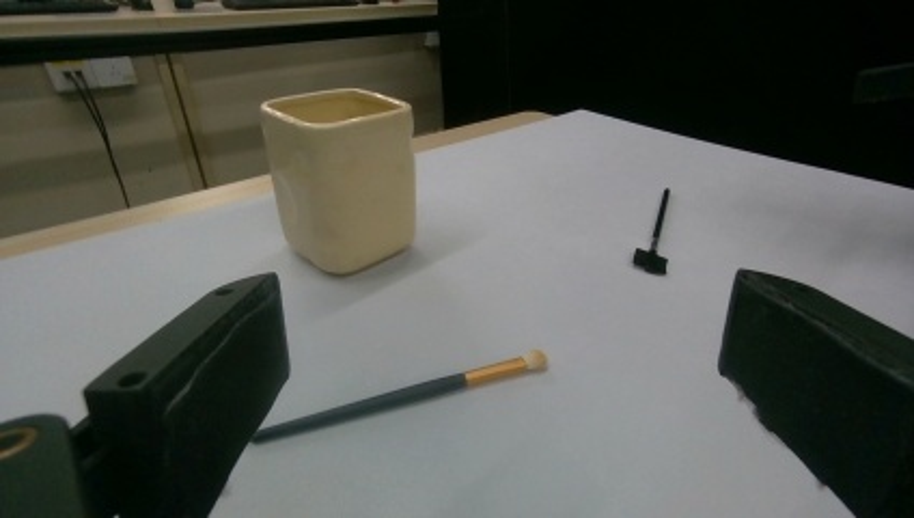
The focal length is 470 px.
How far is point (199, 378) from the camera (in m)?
0.064
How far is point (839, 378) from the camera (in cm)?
6.0
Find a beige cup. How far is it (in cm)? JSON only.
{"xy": [337, 132], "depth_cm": 27.6}
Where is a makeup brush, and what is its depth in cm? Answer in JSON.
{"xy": [531, 361], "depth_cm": 25.8}
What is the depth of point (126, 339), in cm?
27.5
